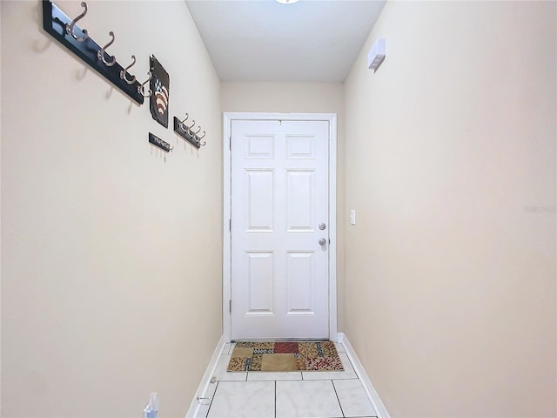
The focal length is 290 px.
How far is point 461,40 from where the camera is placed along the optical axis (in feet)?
3.14

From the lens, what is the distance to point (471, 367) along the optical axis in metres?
0.92

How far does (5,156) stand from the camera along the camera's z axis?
54cm

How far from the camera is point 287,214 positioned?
2646mm

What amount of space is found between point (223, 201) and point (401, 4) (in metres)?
1.86

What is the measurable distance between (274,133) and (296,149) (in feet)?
0.79

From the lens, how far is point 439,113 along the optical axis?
1.10 m

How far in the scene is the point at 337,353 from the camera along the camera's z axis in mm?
2422

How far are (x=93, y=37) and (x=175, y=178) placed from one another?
2.34 ft

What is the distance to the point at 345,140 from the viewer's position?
8.53 ft

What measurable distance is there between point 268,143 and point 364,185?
100cm

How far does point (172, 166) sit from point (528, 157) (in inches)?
51.4

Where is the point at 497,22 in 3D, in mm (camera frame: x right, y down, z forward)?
(602, -513, 802)

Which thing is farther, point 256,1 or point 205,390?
point 205,390

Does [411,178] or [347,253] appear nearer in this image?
[411,178]

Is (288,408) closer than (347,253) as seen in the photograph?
Yes

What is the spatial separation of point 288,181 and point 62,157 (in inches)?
81.1

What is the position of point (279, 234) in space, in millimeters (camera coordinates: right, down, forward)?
(12, 233, 2646)

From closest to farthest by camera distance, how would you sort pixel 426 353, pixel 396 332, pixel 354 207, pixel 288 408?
pixel 426 353 → pixel 396 332 → pixel 288 408 → pixel 354 207

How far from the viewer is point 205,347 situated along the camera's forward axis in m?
1.99

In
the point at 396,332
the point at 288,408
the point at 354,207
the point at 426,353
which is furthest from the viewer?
the point at 354,207

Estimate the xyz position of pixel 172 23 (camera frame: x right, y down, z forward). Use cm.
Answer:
(-51, -89, 140)

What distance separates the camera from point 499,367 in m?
0.81
